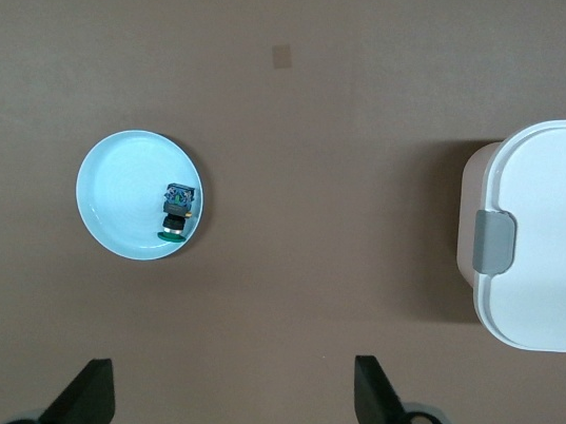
With the gripper camera view in mind, would the plate @ 117,190 be narrower than 0.3 m?
(A) No
(B) Yes
(B)

Which way does the plate @ 117,190 need to move, left or right, to be horizontally centred in the photo?
(A) right
(B) left
(A)

Horizontally speaking, does the switch need to move left or right to be in the middle of the image?
(A) right
(B) left
(A)

